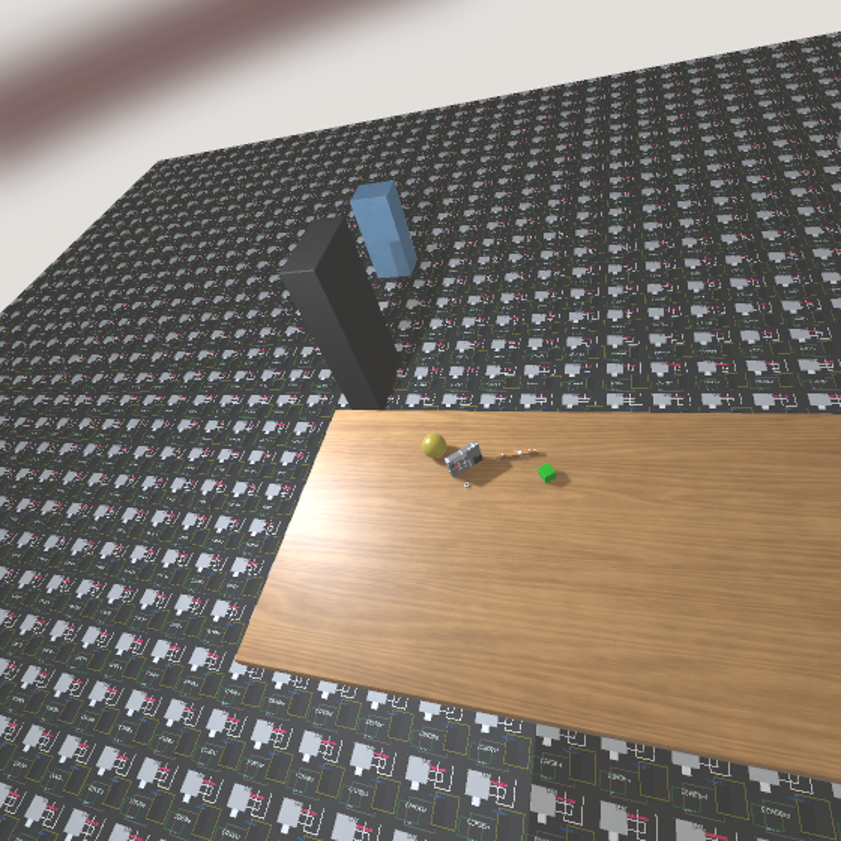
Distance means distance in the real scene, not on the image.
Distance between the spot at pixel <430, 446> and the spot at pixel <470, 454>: 9 cm
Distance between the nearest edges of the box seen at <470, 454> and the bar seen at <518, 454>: 3 cm
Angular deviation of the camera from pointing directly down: 42 deg
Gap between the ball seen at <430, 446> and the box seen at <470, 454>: 4 cm
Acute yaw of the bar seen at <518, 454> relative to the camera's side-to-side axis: 1 deg
